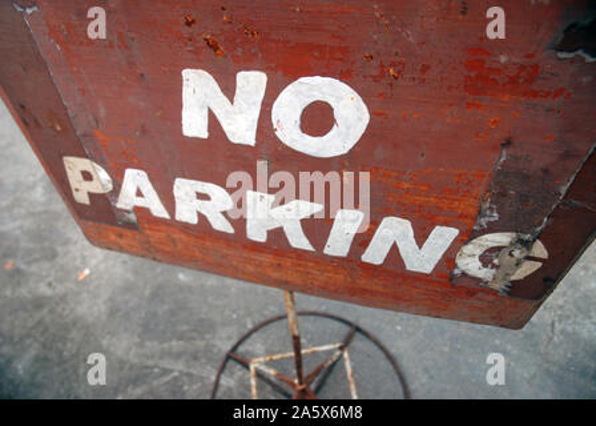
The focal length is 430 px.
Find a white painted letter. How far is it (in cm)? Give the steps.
Location: (409, 245)
Edge pixels: (370, 242), (448, 245)
Size in the image = √((448 − 370)² + (245 − 242)²) = 78 px
Actual size ≈ 8.6 cm
Distance = focal length × actual size ÷ size in the image = 430 × 8.6 ÷ 78 = 47.4 cm
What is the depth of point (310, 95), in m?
0.408
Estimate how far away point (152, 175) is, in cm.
51.3
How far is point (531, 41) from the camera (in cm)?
34.5
